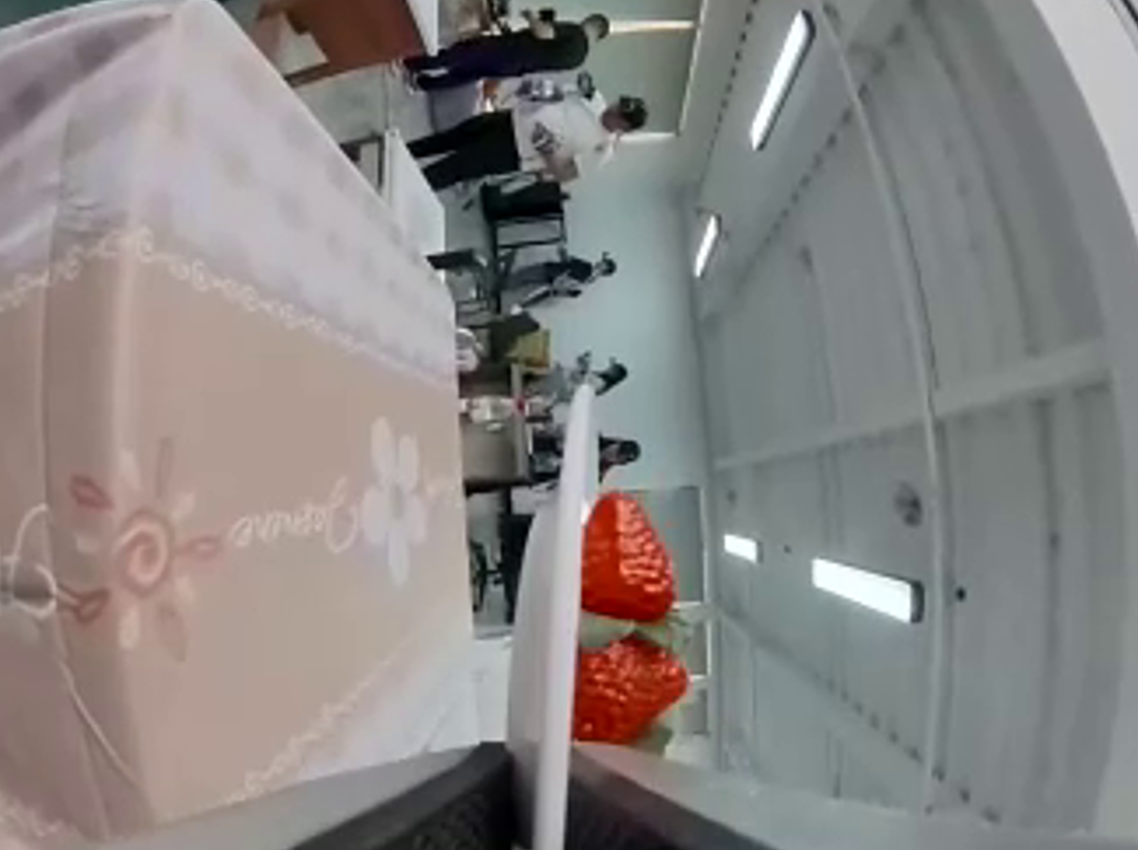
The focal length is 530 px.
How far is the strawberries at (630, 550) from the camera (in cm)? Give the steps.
True size: about 3.4 cm
Edge pixels: (630, 494), (630, 620)
Apparent size = 620 - 494 = 126 px
Distance from the camera = focal length * true size / apparent size = 530 * 3.4 / 126 = 14.3 cm
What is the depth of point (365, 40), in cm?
141.0
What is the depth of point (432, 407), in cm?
72.0
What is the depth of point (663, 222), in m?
4.676
